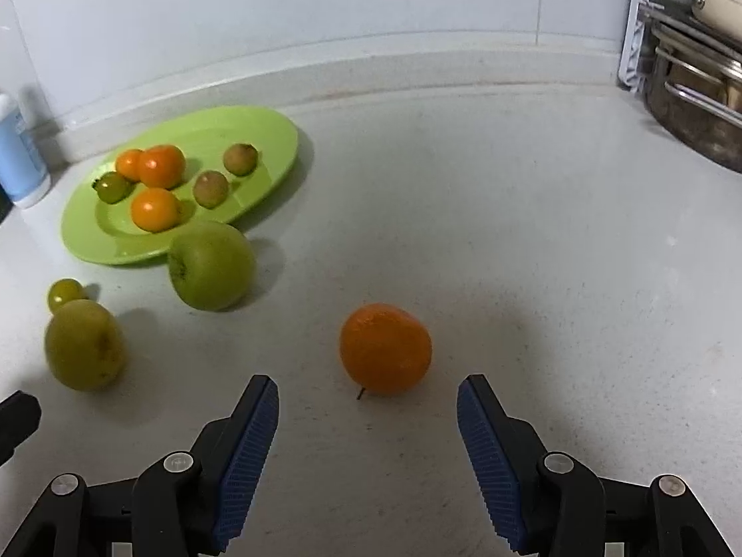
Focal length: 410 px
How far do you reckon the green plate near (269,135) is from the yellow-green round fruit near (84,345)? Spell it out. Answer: Nine inches
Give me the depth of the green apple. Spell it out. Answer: Eight inches
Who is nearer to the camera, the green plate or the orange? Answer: The orange
